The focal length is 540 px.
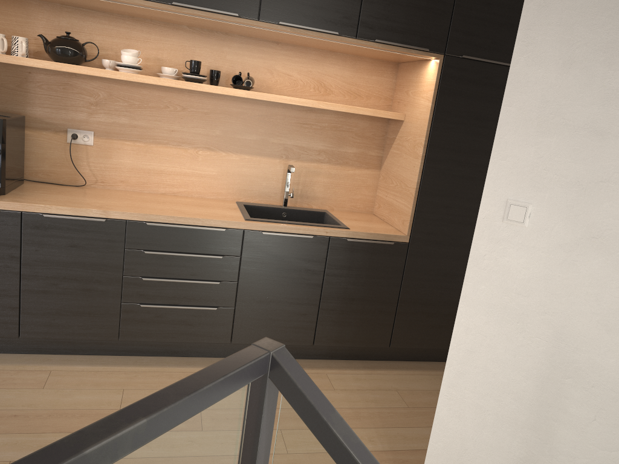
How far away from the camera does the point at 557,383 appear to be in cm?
177

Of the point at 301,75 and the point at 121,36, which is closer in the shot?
the point at 121,36

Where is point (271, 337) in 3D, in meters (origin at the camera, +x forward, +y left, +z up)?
(3.18, 0.23, -0.63)

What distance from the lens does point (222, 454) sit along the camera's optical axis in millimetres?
1107

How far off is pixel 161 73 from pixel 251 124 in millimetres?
617

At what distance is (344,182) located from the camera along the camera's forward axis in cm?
366

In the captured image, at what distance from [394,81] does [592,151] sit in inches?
82.5

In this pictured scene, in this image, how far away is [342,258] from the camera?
3.15 metres

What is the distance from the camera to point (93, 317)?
114 inches

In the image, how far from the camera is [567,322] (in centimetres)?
173

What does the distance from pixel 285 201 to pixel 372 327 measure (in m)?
0.98

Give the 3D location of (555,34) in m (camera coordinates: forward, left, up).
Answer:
(1.65, -0.76, 0.61)

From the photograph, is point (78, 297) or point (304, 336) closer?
point (78, 297)

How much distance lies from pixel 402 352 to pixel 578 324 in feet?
6.06

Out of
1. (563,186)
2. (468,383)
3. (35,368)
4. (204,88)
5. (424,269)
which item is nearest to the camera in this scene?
(563,186)

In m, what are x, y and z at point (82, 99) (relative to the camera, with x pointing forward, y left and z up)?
(3.16, 1.34, 0.78)

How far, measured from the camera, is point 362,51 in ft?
10.5

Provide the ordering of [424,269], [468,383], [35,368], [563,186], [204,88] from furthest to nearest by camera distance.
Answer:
[424,269]
[204,88]
[35,368]
[468,383]
[563,186]

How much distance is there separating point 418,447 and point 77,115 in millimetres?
2637

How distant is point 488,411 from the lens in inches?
74.8

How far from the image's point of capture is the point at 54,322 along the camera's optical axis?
286cm

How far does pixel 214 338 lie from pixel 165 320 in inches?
11.7

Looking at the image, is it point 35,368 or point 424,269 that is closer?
point 35,368
